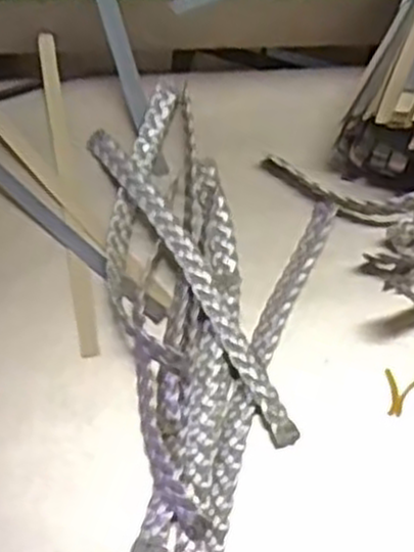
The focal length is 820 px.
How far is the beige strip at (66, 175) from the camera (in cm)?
41.7
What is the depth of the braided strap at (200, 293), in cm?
39.1
